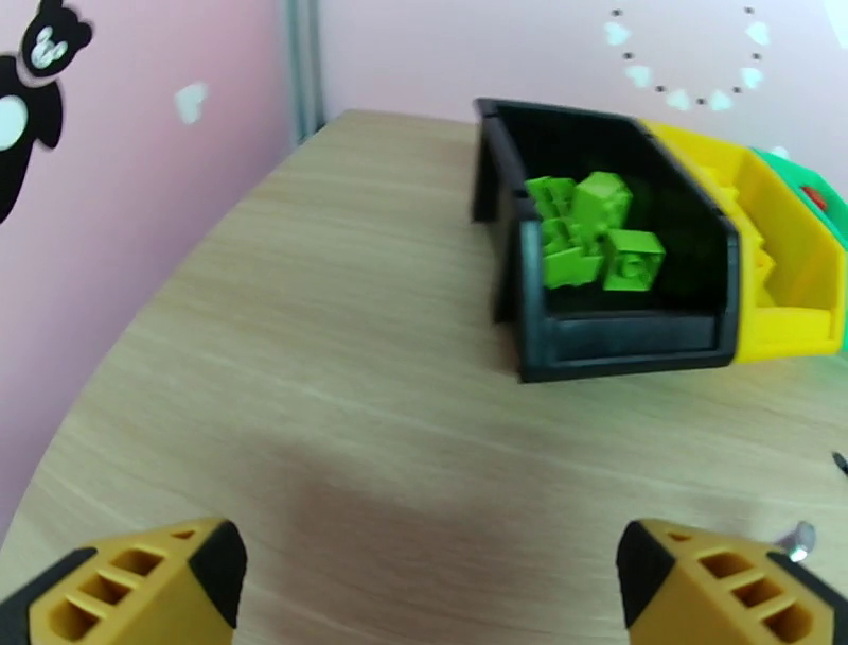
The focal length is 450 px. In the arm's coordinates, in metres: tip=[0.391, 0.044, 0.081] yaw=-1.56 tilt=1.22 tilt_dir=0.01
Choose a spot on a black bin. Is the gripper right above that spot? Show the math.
Black bin: at (625, 345)
Going straight down, the gripper lands at: (427, 595)
Gap right in the picture ≈ 0.085 m
Gap up in the picture ≈ 0.092 m
Picture right, in the arm's axes = (cos(yaw), sin(yaw)) = (cos(-1.56), sin(-1.56)) = (0.011, -1.000)
Picture up, in the arm's axes = (-sin(yaw), cos(yaw)) = (1.000, 0.011)
Move = gap right × picture right + gap up × picture up = 0.085 × (0.011, -1.000) + 0.092 × (1.000, 0.011) = (0.093, -0.084) m
Target = tip + move = (0.391, 0.044) + (0.093, -0.084) = (0.484, -0.040) m
Distance to move = √(0.093² + (-0.084)²) = 0.125 m
Lined up (within 0.02 m)? 0.125 ≥ 0.02, so no
